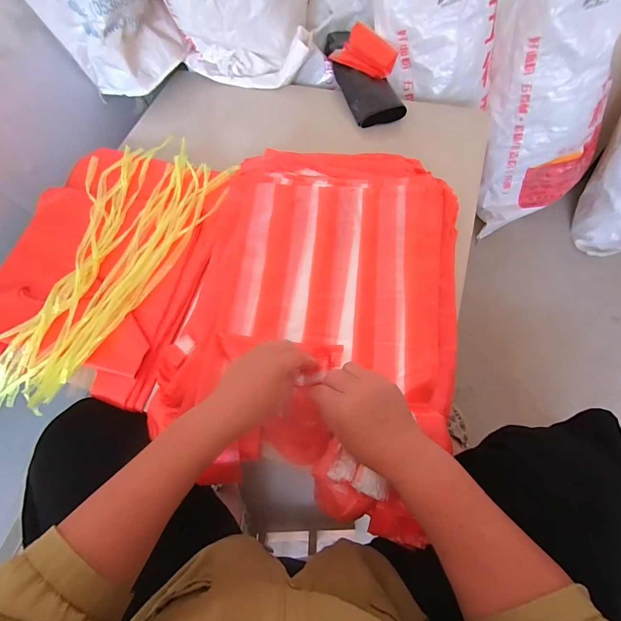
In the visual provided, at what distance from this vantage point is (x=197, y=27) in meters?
0.66

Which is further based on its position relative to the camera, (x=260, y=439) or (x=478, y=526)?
(x=260, y=439)

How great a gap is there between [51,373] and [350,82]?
796 millimetres

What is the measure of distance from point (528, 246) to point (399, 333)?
0.87m

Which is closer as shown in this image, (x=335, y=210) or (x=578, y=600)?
(x=578, y=600)

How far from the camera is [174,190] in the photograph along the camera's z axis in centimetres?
60.3

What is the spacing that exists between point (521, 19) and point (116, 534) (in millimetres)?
1120

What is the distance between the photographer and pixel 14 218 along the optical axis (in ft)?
2.15

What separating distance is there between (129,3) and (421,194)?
0.70 metres

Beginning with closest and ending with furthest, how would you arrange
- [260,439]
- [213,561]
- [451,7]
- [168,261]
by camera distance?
[213,561]
[260,439]
[168,261]
[451,7]

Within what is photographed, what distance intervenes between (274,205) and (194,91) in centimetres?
53.8

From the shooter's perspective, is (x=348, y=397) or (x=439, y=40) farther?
(x=439, y=40)

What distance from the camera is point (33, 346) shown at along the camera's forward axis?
1.619 feet

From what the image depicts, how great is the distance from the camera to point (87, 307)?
514mm

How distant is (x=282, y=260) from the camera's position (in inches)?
19.75

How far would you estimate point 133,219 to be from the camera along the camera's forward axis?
60.6cm

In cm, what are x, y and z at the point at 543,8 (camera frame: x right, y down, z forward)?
(47.9, -62.0, 63.1)

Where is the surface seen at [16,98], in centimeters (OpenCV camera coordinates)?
(-59.0, -42.4, 61.7)

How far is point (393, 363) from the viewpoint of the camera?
0.42 meters

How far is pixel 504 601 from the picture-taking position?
0.26 meters

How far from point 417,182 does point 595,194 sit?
32.42 inches

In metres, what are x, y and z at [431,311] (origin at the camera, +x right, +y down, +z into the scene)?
(0.175, 0.002, 0.444)

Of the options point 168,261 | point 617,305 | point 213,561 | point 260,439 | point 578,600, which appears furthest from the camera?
point 617,305
